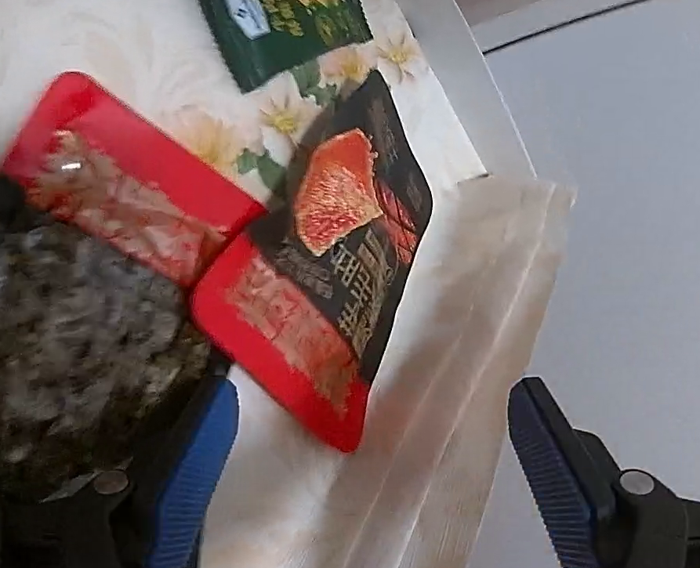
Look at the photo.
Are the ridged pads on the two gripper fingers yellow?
No, the ridged pads on the gripper fingers are blue.

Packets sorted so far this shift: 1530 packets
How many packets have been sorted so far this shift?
1530 packets

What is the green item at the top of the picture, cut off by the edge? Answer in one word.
Packet

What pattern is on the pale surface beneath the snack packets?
Flowers with green leaves

Does the spot at pixel (92, 291) sit beyond the 0.073 meters mark from the camera?
yes

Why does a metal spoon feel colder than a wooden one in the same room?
Metal conducts heat away from your hand faster than wood does.

